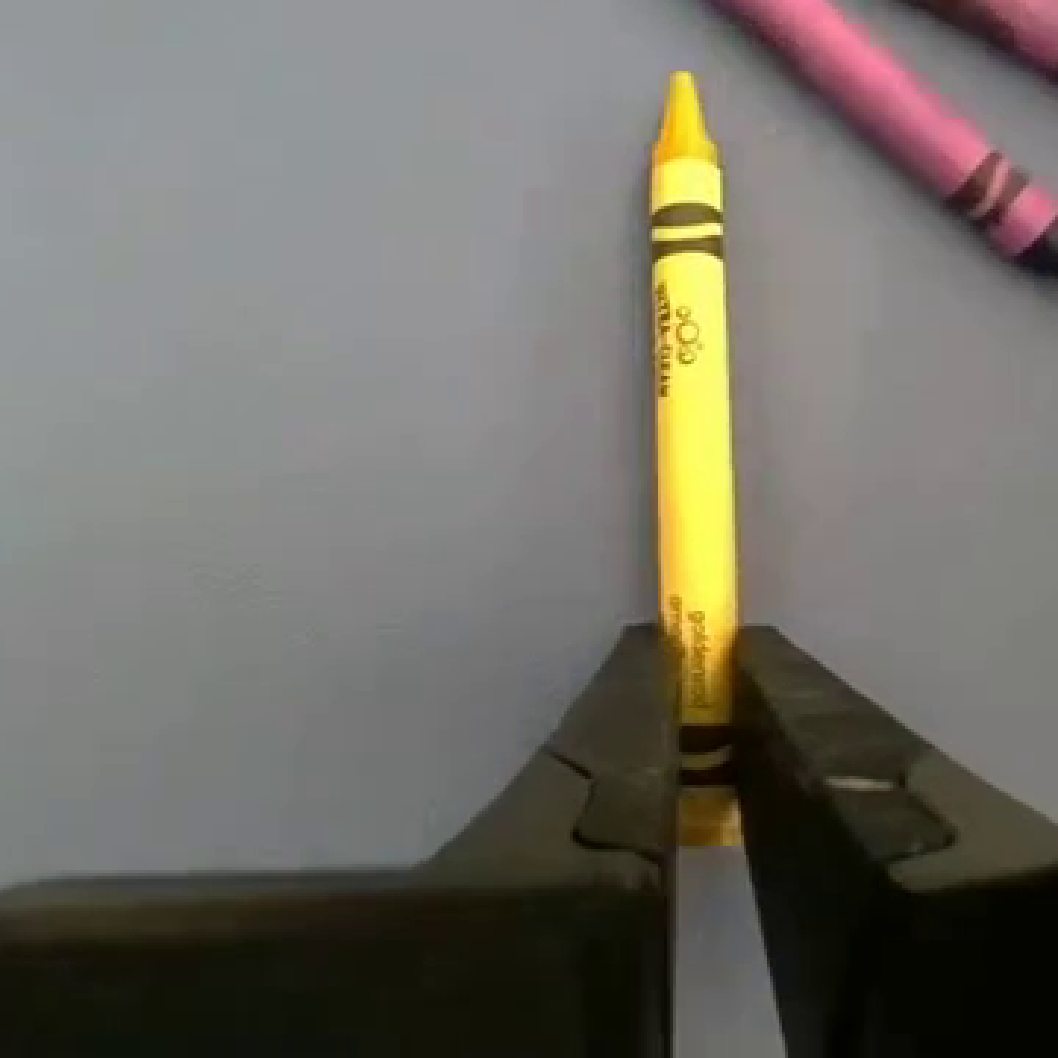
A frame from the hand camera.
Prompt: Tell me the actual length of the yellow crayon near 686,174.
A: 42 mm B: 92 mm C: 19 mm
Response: B

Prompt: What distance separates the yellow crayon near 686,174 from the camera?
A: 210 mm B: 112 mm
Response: B

